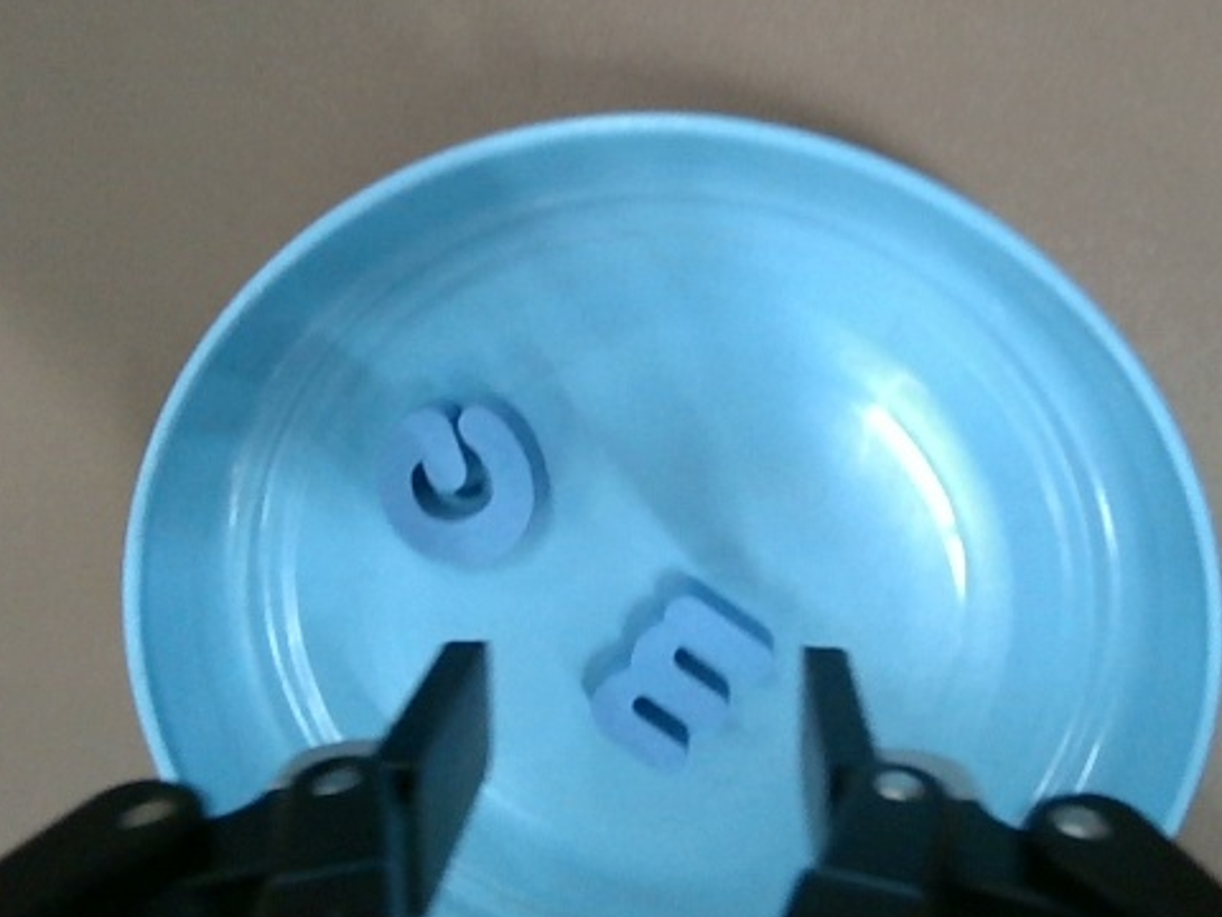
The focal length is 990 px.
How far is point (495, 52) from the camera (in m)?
0.18
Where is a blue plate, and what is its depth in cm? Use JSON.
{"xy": [795, 385], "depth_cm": 18.5}
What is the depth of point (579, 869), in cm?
21.0
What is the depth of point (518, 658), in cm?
19.9
